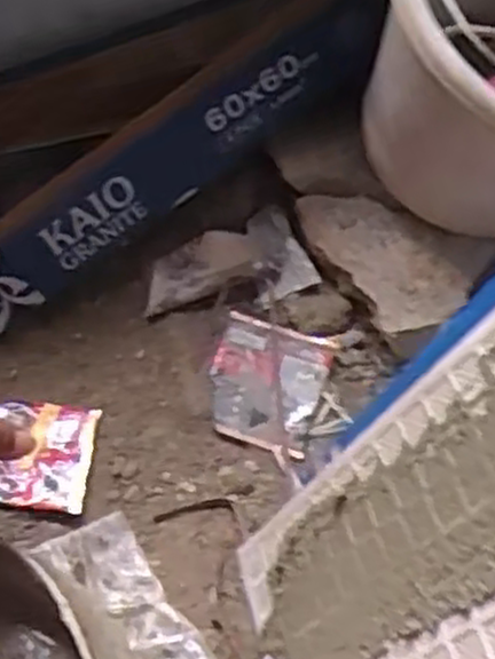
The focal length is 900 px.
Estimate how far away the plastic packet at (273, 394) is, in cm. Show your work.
Edges: (286, 327), (249, 444)
Physical size ≈ 10.2 cm
Apparent size = √((286 - 249)² + (444 - 327)²) = 123 px
Depth = focal length · physical size / apparent size = 900 · 10.2 / 123 = 74.6 cm
